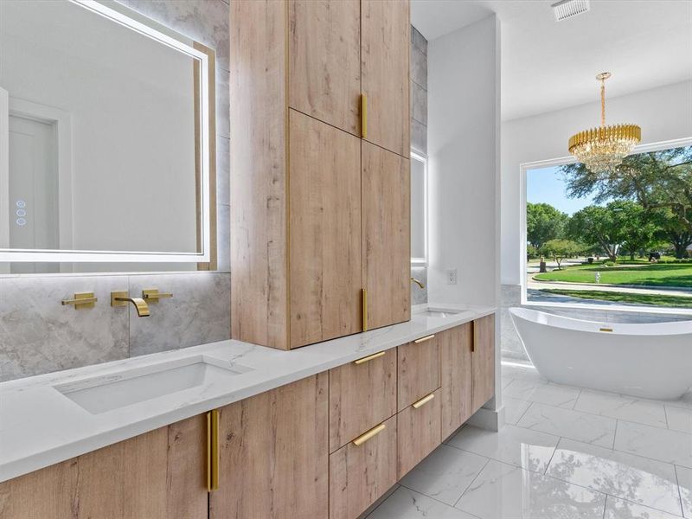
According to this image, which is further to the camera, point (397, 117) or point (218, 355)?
point (397, 117)

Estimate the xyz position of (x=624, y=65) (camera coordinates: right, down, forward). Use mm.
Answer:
(2470, -1720, 3268)

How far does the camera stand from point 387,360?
155 cm

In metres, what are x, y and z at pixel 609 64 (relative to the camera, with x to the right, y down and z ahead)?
(2.32, -1.72, 3.25)

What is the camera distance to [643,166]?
3.89 m

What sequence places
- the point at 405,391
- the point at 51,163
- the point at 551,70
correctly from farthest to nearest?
the point at 551,70, the point at 405,391, the point at 51,163

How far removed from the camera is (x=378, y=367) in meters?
1.50

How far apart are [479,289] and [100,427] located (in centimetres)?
248

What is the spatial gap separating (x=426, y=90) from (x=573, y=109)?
2.22 meters

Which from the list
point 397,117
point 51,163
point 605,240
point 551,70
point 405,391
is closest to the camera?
point 51,163

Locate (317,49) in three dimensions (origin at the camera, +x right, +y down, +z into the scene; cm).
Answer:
(-12, -85, 150)

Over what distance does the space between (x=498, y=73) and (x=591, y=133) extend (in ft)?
4.05

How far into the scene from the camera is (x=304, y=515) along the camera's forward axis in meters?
1.17

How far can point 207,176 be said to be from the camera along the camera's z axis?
4.94ft

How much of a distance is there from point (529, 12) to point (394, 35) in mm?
1372

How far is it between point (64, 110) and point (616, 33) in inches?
142

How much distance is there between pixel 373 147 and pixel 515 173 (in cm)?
337

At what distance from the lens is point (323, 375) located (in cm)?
124

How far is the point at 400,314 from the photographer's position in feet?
6.54

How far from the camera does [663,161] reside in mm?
3801

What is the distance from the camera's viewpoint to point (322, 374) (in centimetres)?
124

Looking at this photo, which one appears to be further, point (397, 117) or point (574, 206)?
point (574, 206)

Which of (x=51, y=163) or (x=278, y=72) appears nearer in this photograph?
(x=51, y=163)
